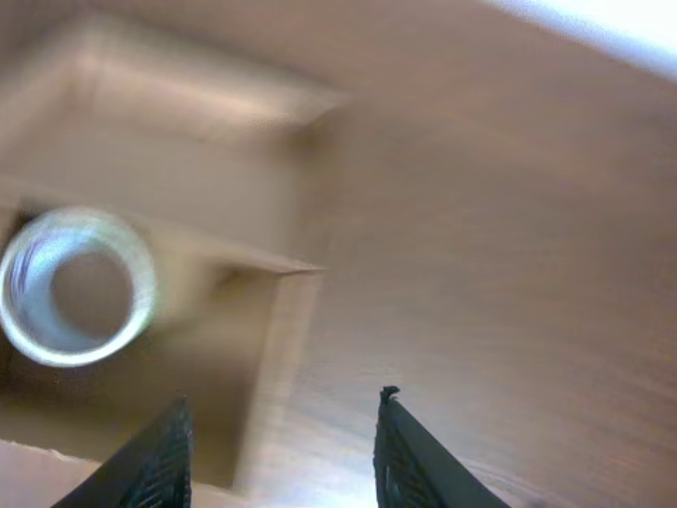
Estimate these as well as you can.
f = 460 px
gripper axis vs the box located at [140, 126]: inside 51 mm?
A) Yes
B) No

B) No

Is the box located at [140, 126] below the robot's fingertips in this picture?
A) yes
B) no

B) no

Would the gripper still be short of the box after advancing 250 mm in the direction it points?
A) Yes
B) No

A) Yes

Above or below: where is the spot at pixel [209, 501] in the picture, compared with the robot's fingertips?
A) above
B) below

B) below

